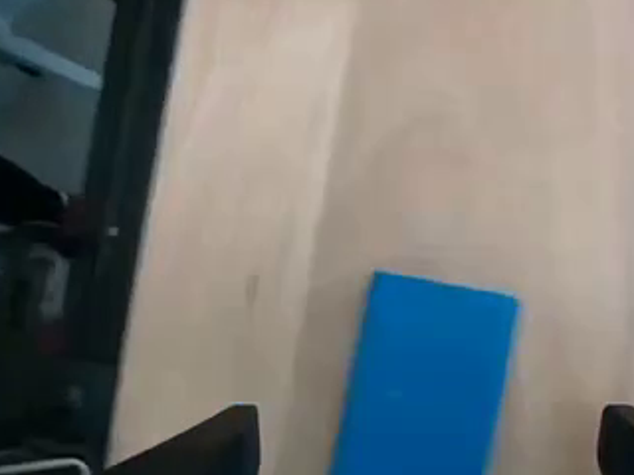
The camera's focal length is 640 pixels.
* **gripper line to the single blue block at 411,464, vertical (wrist cam):** down: 11 mm
* **gripper approach offset of the single blue block at 411,464:** 5 mm
